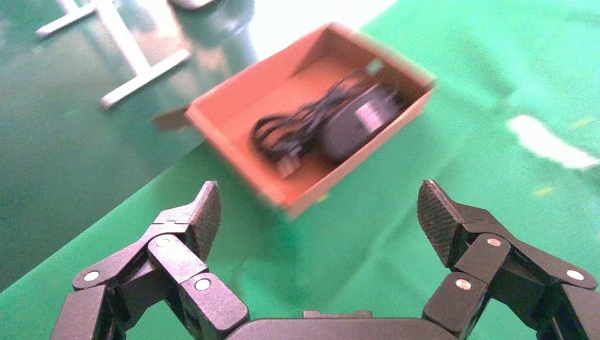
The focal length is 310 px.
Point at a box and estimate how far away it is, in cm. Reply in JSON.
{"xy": [288, 81], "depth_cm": 43.6}
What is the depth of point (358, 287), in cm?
30.5
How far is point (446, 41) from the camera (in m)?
0.47
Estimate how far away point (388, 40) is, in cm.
47.7
